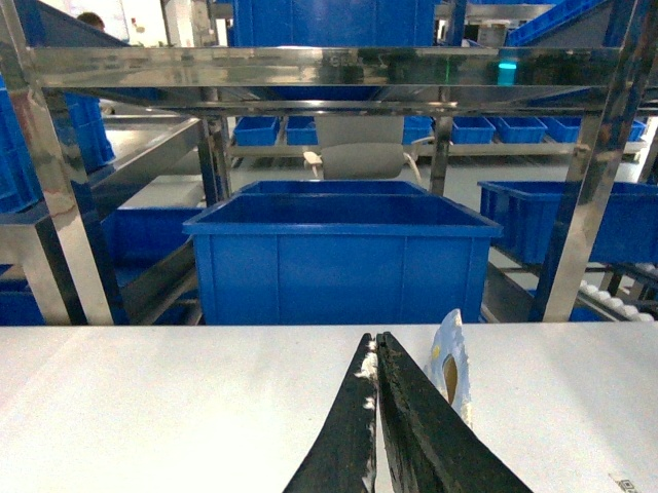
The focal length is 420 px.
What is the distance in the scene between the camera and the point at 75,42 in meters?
0.534

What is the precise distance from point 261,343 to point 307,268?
13.5 cm

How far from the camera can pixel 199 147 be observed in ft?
3.807

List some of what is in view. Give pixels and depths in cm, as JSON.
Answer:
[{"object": "bag", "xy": [448, 361], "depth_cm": 32.1}]

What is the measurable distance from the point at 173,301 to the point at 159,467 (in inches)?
18.27

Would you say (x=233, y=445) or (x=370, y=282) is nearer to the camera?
(x=233, y=445)

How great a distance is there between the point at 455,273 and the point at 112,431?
474 mm

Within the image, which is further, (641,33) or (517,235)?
(517,235)

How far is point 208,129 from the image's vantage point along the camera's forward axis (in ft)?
3.635

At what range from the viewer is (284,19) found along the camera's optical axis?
657 millimetres

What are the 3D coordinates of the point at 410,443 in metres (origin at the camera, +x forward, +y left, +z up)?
(0.074, -0.013, -0.034)

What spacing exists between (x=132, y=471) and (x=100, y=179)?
18.62 inches

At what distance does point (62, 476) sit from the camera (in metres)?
0.373

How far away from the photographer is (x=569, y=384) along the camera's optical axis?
47.2cm

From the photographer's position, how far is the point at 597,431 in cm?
41.5

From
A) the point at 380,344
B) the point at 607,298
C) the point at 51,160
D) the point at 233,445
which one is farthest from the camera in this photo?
the point at 607,298

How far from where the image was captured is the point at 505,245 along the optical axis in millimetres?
1071

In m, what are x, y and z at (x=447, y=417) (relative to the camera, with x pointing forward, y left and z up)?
(0.072, -0.019, -0.028)
